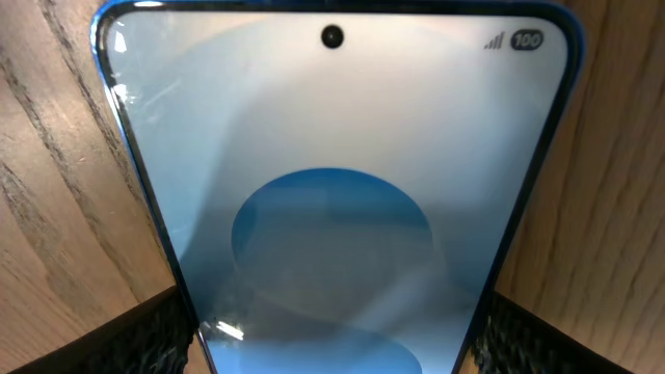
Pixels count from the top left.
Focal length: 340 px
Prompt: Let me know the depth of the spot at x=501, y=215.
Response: 7.0 centimeters

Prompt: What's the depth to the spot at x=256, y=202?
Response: 7.0 centimeters

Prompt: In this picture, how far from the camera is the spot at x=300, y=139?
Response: 6.2 centimeters

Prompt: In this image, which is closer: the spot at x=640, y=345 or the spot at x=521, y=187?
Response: The spot at x=521, y=187

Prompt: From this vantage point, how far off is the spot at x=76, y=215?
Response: 8.0 centimeters

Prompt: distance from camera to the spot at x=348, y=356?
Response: 9.5 centimeters

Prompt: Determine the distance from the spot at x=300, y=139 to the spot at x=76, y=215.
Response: 6.1 centimeters

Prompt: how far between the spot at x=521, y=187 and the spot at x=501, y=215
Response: 0.7 centimeters

